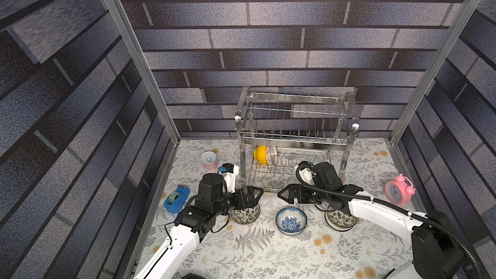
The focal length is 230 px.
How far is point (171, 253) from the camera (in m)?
0.483
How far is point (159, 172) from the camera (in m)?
1.111
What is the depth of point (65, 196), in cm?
60.4
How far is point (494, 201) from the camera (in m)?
0.696
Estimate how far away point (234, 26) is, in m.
0.844
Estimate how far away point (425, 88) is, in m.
1.006
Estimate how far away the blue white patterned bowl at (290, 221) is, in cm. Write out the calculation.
Edge pixels: (275, 221), (306, 221)
Actual span ~ 12.0 cm
Apparent span = 306 - 275 = 31 px
Distance = focal length * actual span / apparent span = 230 * 12.0 / 31 = 89.0 cm
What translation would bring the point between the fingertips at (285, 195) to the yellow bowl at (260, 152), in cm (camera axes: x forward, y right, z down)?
17.7, -10.6, -16.4
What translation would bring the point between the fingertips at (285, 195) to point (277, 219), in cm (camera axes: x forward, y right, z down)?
3.3, -2.9, 9.9
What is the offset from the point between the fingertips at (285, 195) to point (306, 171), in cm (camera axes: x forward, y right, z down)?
-5.6, 6.9, -9.3
